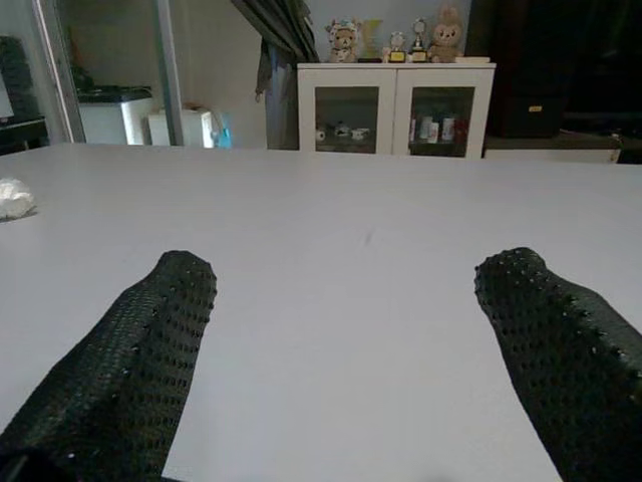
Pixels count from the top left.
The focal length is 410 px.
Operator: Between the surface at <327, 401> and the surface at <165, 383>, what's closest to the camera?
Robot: surface at <165, 383>
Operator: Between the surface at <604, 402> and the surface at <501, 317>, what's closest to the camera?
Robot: surface at <604, 402>
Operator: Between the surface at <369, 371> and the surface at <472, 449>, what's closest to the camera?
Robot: surface at <472, 449>
